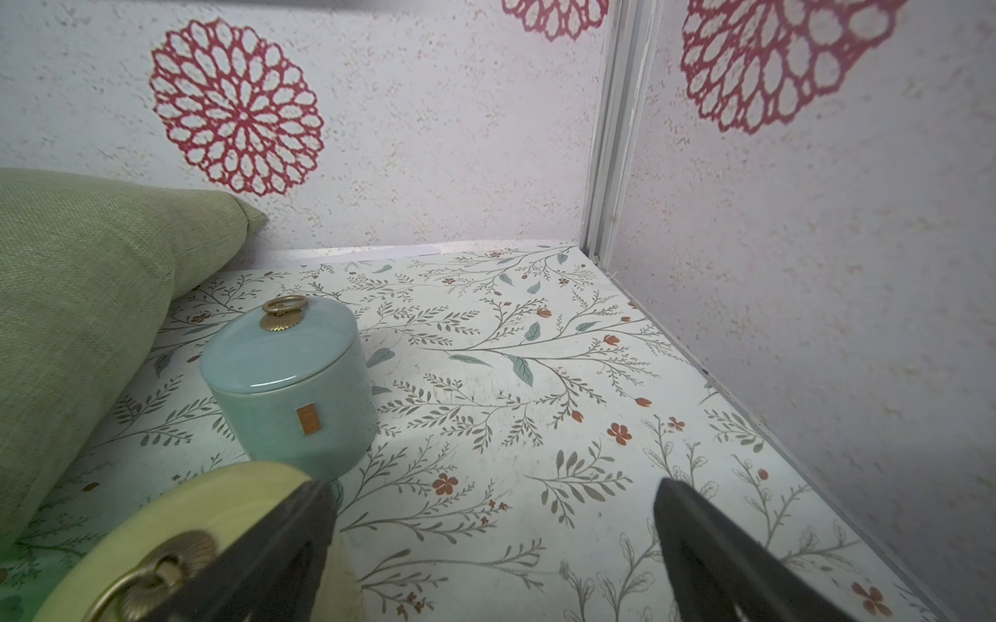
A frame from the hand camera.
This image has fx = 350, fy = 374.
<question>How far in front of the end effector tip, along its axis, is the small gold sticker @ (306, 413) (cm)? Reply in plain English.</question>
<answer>Measured along the approach axis, the fingertips are short of the small gold sticker @ (306, 413) by 8.1 centimetres.</answer>
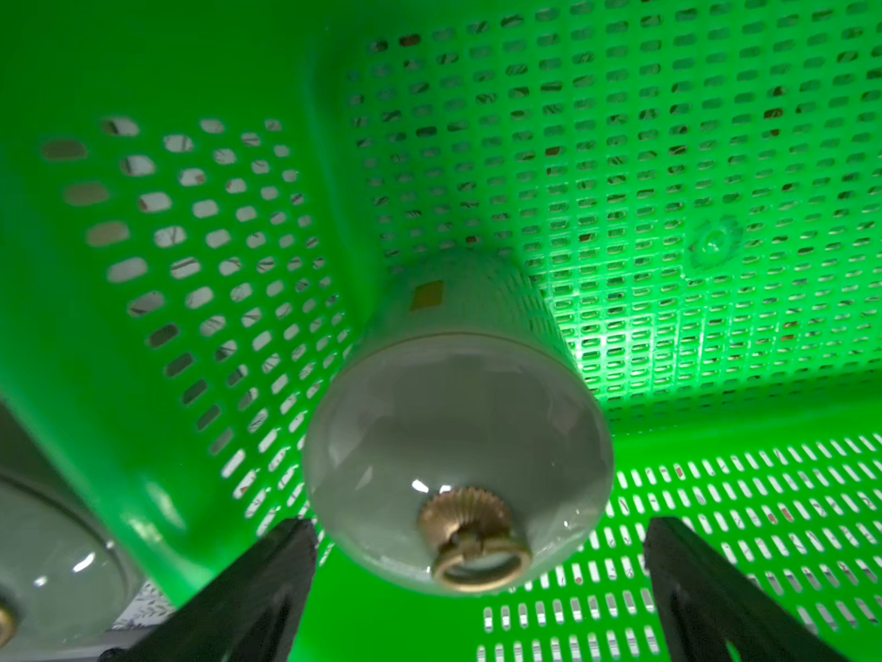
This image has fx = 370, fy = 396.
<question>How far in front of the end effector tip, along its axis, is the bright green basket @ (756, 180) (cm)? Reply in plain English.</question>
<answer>Measured along the approach axis, the fingertips are short of the bright green basket @ (756, 180) by 9.5 centimetres.</answer>
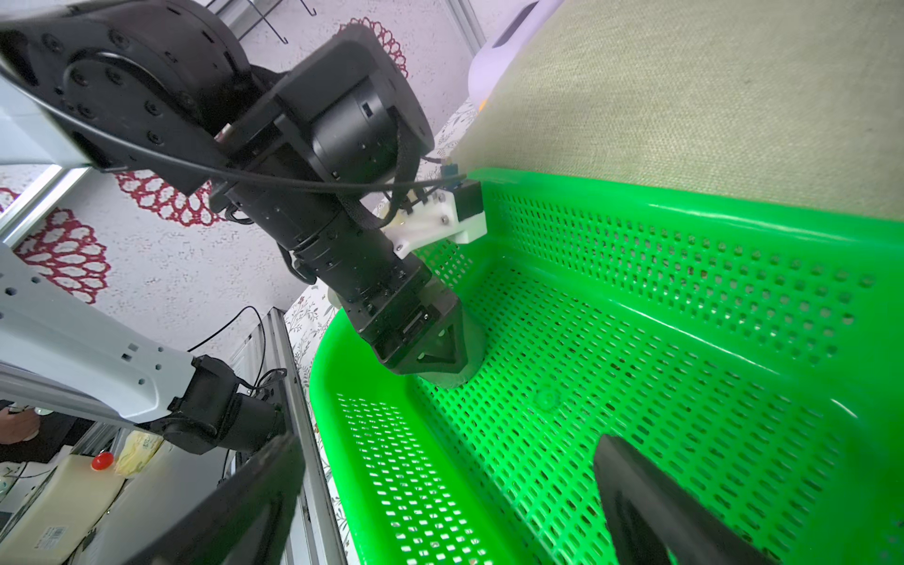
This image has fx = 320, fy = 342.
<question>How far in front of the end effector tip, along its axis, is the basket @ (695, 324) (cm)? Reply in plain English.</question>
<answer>Measured along the approach axis, the fingertips are short of the basket @ (695, 324) by 12.3 centimetres.</answer>
